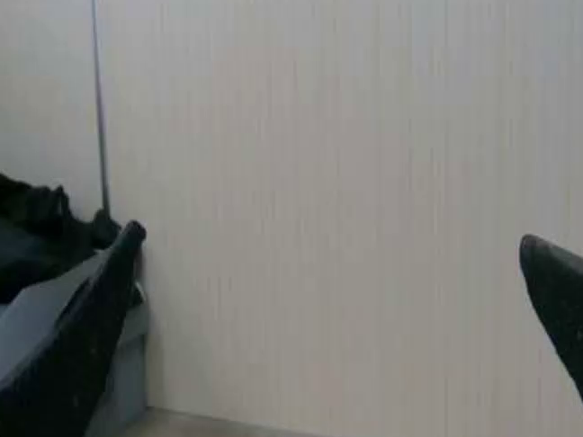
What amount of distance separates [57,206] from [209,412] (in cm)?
55.4

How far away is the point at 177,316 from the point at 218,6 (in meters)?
0.59

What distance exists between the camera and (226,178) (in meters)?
1.10

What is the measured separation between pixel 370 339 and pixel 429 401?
0.532ft

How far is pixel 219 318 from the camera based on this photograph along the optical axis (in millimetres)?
1130

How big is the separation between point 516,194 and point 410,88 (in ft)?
0.87

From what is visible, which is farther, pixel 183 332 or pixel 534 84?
pixel 183 332

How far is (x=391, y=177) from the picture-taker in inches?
37.68

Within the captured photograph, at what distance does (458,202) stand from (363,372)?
35.2cm

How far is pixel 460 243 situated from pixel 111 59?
938 millimetres

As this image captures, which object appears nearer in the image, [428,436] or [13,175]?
[428,436]

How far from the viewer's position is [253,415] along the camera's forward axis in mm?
1112

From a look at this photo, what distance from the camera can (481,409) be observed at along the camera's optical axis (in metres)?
0.91

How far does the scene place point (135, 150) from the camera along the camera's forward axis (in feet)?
3.90

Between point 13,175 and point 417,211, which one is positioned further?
point 13,175

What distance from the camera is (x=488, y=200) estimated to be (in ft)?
2.92

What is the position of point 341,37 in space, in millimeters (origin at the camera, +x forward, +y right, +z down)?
(980, 110, -292)

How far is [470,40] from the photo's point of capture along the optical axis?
2.916ft

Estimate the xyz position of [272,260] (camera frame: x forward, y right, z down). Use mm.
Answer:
(1067, -44, 77)

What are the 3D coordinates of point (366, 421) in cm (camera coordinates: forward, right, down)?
(100.5, 17.5, 35.2)

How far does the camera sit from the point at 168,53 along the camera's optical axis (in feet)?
3.73
